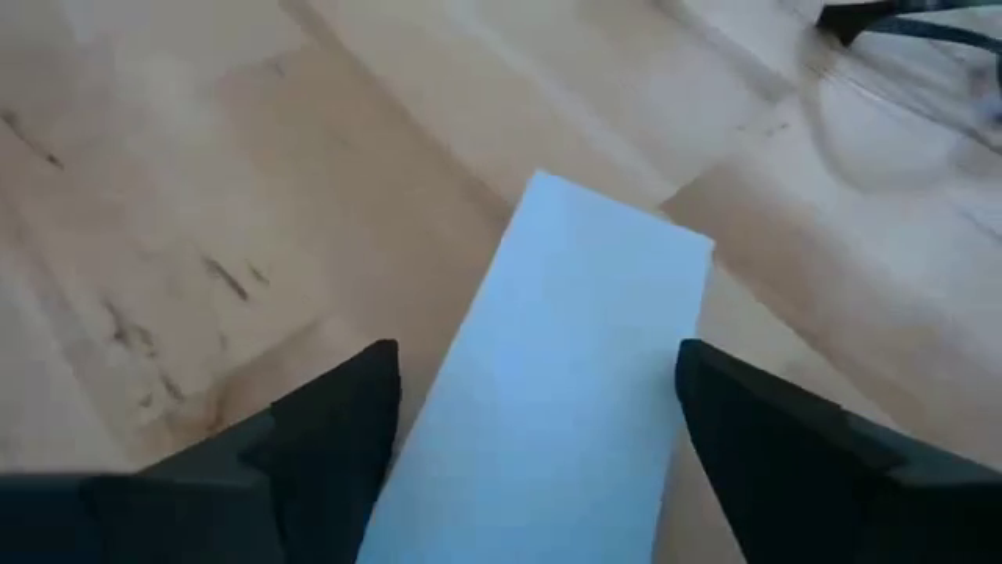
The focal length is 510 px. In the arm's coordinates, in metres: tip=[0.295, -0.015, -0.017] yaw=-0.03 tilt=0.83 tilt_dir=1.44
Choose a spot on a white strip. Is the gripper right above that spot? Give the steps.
White strip: at (562, 378)
Going straight down, the gripper lands at: (547, 367)
Offset right in the image ~ 0.003 m
Offset up in the image ~ -0.002 m
Image right, in the arm's axes = (cos(yaw), sin(yaw)) = (cos(-0.03), sin(-0.03)) = (1.000, -0.030)
Image up, in the arm's axes = (-sin(yaw), cos(yaw)) = (0.030, 1.000)
Move = offset right * image right + offset up * image up = 0.003 * (1.000, -0.030) + (-0.002) * (0.030, 1.000) = (0.003, -0.002) m
Goal = tip + move = (0.295, -0.015) + (0.003, -0.002) = (0.298, -0.017) m
Length of the move = sqrt(0.003**2 + (-0.002)**2) = 0.004 m
Lined up (within 0.02 m)? 0.004 < 0.02, so yes
